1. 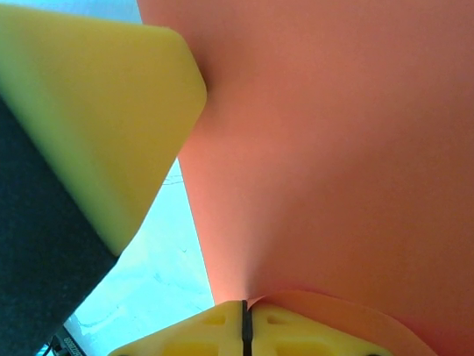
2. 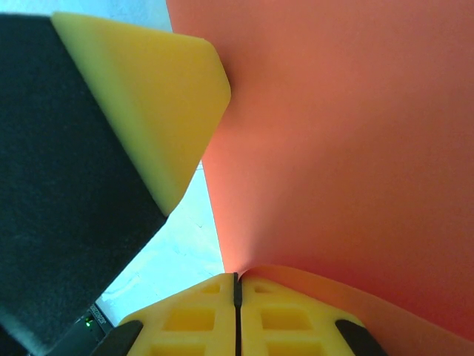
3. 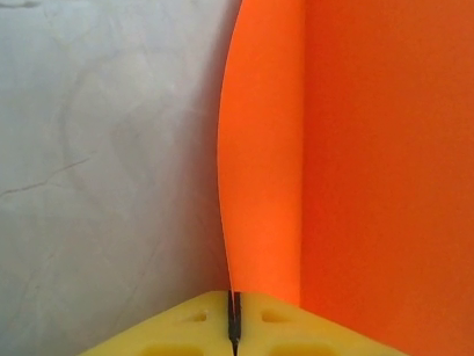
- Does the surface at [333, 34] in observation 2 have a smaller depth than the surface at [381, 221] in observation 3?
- Yep
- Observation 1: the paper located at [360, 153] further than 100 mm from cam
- Nope
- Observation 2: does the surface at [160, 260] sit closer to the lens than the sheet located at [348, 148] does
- Nope
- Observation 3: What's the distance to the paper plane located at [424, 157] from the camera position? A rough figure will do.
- 100 mm
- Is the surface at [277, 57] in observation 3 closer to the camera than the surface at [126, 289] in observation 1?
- Yep
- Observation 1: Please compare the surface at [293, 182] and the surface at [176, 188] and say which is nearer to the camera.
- The surface at [293, 182]
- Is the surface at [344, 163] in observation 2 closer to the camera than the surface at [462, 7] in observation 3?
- Yep
